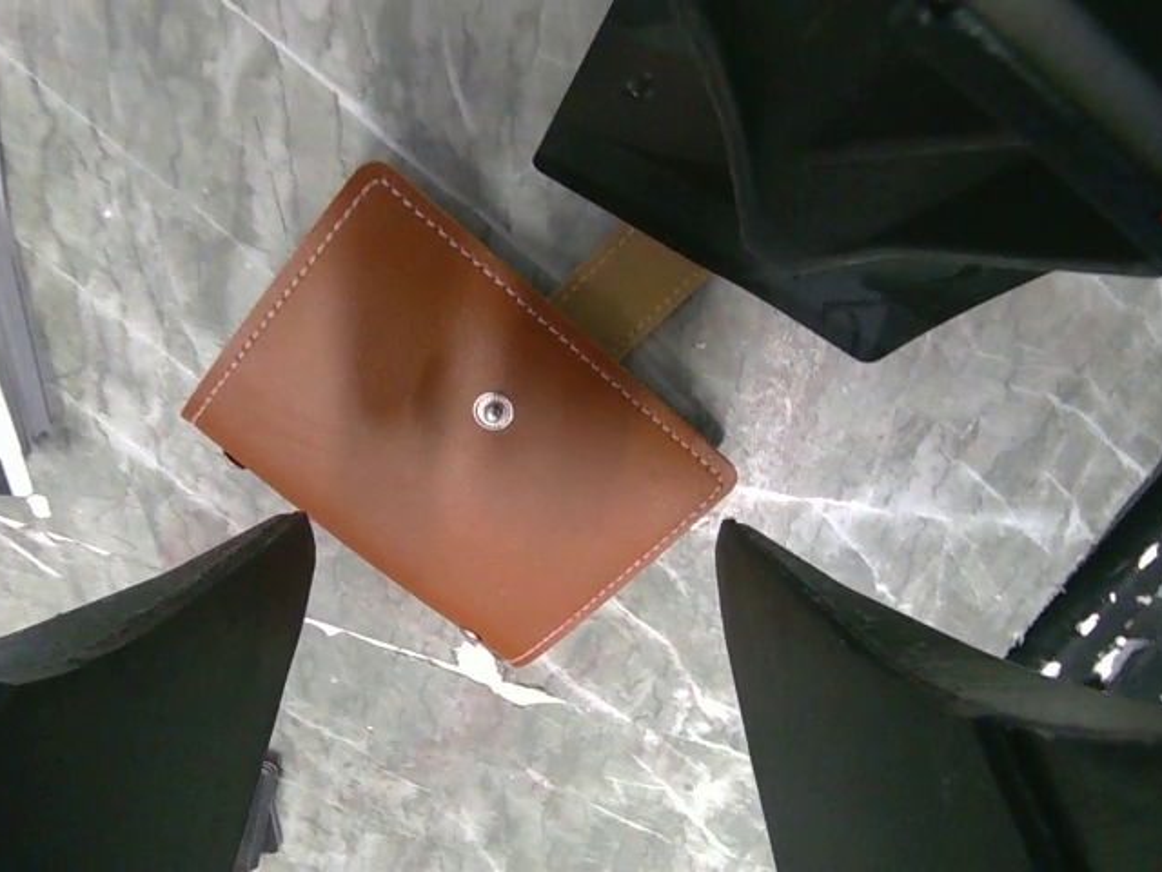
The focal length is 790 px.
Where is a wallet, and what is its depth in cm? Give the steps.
Pixel: (420, 404)
Edges: (274, 282), (629, 579)
Span in pixels = √((629 - 274)² + (579 - 282)²) = 463 px
Actual span ≈ 10.6 cm
Depth = focal length × actual span / span in pixels = 790 × 10.6 / 463 = 18.1 cm
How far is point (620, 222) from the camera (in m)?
0.164
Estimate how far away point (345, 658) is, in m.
0.225
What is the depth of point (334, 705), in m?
0.233
